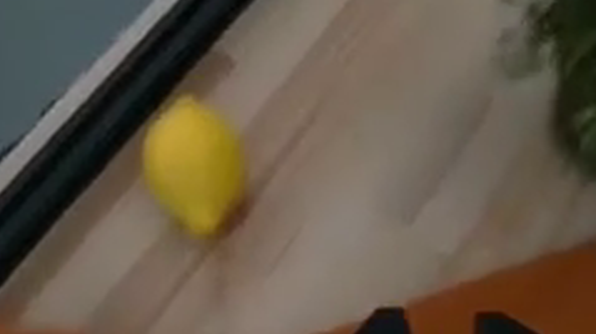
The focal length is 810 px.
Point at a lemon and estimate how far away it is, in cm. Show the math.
Position in the image: (193, 165)
Opposite edges: (150, 121), (238, 209)
Span in pixels = √((238 - 150)² + (209 - 121)²) = 124 px
True span ≈ 5.3 cm
Distance = focal length · true span / span in pixels = 810 · 5.3 / 124 = 34.6 cm
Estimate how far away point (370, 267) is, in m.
0.36
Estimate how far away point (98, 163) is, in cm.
36.8
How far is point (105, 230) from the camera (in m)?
0.36
